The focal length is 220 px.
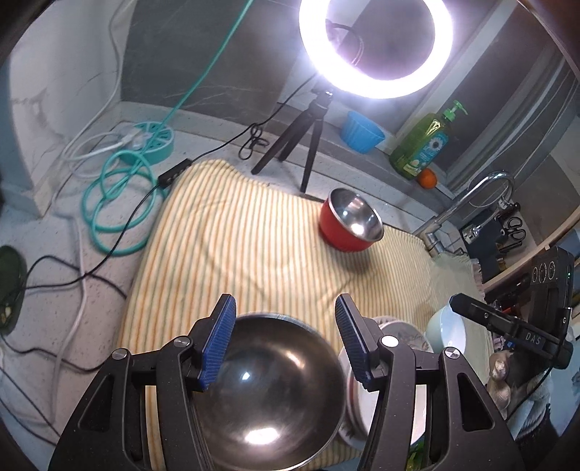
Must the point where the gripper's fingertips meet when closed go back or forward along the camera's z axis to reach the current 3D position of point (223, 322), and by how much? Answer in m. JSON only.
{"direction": "back", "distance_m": 0.036}

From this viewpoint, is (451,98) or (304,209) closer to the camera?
(304,209)

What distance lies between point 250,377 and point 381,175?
0.537 meters

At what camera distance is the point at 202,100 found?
0.365m

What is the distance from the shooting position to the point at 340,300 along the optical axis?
0.109 meters

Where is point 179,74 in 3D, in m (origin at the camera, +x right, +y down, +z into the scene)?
(-0.209, -0.326, 0.307)

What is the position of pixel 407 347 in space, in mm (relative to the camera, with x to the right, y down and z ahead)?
(46, 41, 69)

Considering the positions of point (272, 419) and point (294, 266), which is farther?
point (294, 266)

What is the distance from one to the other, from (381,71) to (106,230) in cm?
46.6

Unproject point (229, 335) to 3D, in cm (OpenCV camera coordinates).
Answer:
(-2.8, 4.7, 10.1)

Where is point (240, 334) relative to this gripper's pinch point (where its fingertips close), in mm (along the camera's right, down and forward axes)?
(-37, 43, 41)

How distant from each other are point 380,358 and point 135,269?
0.276 metres

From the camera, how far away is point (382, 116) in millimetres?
513

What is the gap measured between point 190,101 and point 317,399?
0.524 meters

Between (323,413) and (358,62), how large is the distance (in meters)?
0.435

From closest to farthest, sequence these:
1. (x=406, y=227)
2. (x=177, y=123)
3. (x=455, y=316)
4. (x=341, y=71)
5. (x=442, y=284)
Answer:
1. (x=341, y=71)
2. (x=455, y=316)
3. (x=177, y=123)
4. (x=442, y=284)
5. (x=406, y=227)

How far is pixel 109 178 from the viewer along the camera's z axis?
27.1 centimetres

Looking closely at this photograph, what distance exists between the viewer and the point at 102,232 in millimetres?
229

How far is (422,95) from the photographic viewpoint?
43.6cm

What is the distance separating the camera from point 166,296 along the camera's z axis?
0.679ft

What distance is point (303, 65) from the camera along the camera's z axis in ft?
1.330

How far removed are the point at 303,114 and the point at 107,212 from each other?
34.3cm

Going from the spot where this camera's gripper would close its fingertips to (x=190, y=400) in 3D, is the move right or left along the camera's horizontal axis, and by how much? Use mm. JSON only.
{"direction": "left", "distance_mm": 29}

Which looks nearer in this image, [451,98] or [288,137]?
[288,137]

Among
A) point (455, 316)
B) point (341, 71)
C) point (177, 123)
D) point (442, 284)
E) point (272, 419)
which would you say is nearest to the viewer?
point (272, 419)

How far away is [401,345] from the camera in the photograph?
0.071 meters

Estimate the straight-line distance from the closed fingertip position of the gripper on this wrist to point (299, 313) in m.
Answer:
0.143
